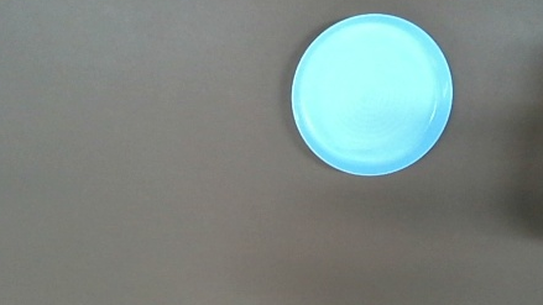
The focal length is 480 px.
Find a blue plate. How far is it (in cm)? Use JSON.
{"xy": [374, 78], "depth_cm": 56.0}
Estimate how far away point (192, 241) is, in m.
0.603
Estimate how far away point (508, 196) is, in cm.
59.8
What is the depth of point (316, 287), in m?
0.619
